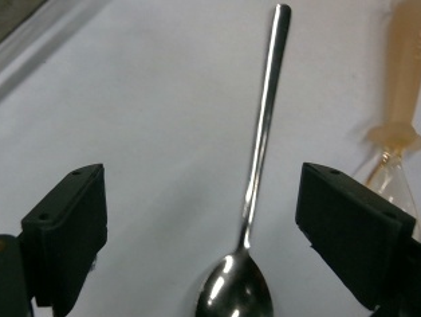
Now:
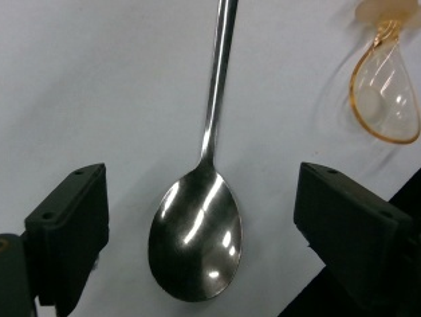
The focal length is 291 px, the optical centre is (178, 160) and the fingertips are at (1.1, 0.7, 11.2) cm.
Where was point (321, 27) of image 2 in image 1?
[338, 140]
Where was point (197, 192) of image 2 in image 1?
[238, 286]
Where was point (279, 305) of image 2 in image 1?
out of view
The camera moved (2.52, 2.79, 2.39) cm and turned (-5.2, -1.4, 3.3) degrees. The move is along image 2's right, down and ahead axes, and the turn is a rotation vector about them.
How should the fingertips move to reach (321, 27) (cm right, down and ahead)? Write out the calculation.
Match in image 1: (338, 140)
Lens distortion: small
Without the rotation = (338, 140) rotated by (5.2, 1.4, -3.3) degrees = (347, 103)
Disparity in y = 103 - 27 = 76 px
Pixels from centre = 103 - 160 = -57 px
Depth = (focal length · move down - pixels from centre · move ahead) / disparity = (291 · 2.79 - (-57) · 2.39) / 76 = (811.89 - (-136.23)) / 76 = 948.12 / 76 = 12.5 cm
Right of the camera = (x - centre x) · depth / focal length = (321 - 178) · 12.5 / 291 = 6.1 cm
Down from the camera = (y - centre y) · depth / focal length = (27 - 160) · 12.5 / 291 = -5.7 cm
Offset = (right, down, depth) - fingertips = (6.1, -5.7, 12.5) - (1.1, 0.7, 11.2) = (5.0, -6.4, 1.3) cm
If I closed now, would that point be between the fingertips? no
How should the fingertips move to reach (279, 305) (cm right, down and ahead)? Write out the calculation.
Match in image 1: out of view, so can't triangulate
Depth by eye ≈ 11.9 cm
Right of the camera = (x - centre x) · depth / focal length = (279 - 178) · 11.9 / 291 = 4.1 cm
Down from the camera = (y - centre y) · depth / focal length = (305 - 160) · 11.9 / 291 = 5.9 cm
Offset = (right, down, depth) - fingertips = (4.1, 5.9, 11.9) - (1.1, 0.7, 11.2) = (3.0, 5.2, 0.7) cm
If I closed now, would that point be between the fingertips? no
